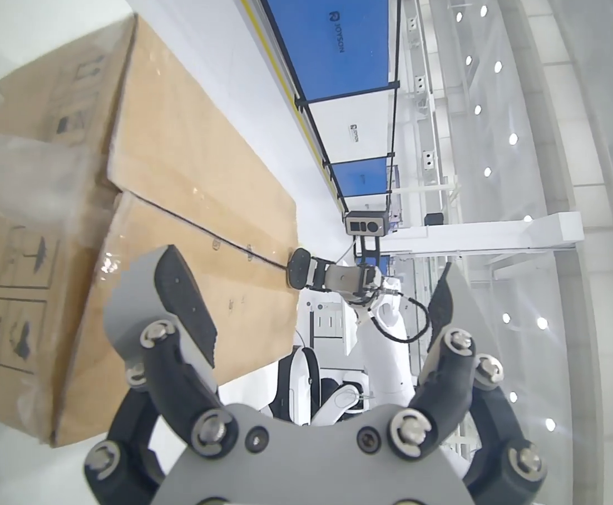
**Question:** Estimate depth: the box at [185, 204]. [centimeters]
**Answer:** Its depth is about 18.6 cm.

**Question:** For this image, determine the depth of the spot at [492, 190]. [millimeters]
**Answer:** It's about 5184 mm away.

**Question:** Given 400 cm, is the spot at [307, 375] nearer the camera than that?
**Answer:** Yes.

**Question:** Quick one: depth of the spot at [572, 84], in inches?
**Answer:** 143.9 in.

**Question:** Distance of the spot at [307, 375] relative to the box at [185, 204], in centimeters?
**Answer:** Roughly 201.1 cm.

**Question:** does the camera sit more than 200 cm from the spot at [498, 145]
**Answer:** Yes.

